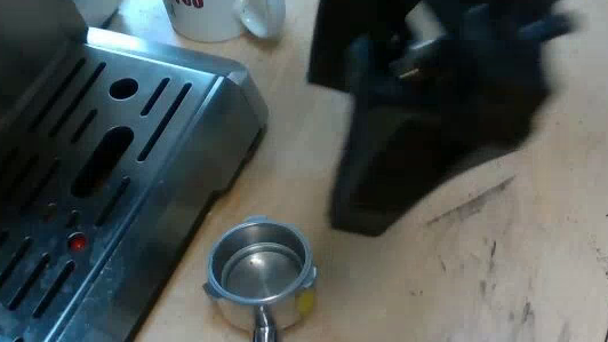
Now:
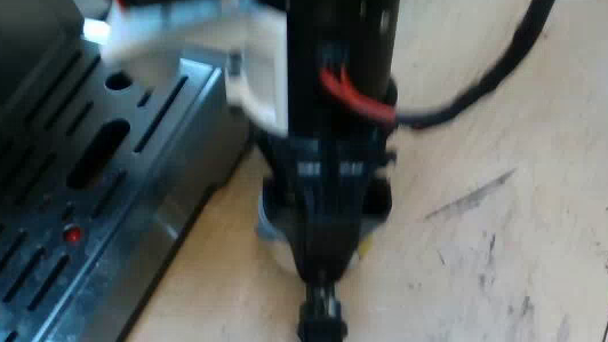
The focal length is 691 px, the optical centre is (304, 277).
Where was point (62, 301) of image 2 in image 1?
[67, 308]
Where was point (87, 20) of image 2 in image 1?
[90, 27]
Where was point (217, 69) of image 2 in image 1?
[220, 76]
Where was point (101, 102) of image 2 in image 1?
[104, 110]
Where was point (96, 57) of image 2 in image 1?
[100, 64]
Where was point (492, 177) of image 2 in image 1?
[492, 184]
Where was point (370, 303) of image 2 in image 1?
[372, 310]
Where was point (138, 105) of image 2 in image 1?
[142, 113]
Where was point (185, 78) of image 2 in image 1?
[189, 85]
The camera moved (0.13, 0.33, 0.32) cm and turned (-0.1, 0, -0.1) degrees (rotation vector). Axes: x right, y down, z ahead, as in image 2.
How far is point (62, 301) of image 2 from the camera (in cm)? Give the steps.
Match in image 1: (67, 308)
Lens distortion: small
Without the rotation = (67, 308) rotated by (0.1, 0, 0.1) degrees = (67, 306)
Disparity in x = 67 - 62 = 5 px, too small to triangulate
Estimated depth ~ 35.5 cm
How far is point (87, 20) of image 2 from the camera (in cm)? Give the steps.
Match in image 1: (90, 27)
Lens distortion: small
Without the rotation = (90, 27) rotated by (0.1, 0, 0.1) degrees = (90, 25)
Disparity in y = 25 - 20 = 5 px, too small to triangulate
Estimated depth ~ 47.1 cm
